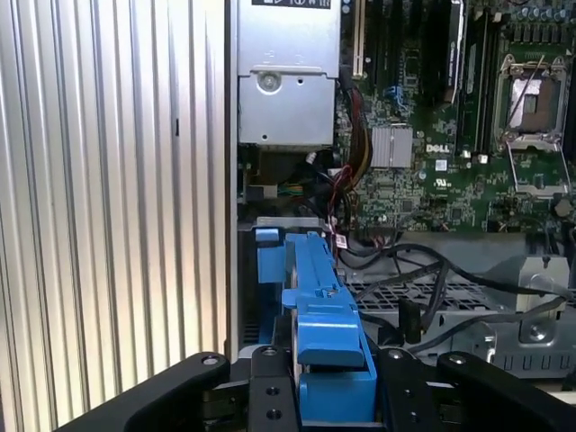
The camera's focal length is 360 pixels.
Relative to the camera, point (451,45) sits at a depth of 12.3 in.
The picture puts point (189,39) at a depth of 15.1 in.
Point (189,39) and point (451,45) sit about 10.4 in from each other.
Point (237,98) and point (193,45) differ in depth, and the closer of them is point (237,98).
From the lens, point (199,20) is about 15.1 in away.
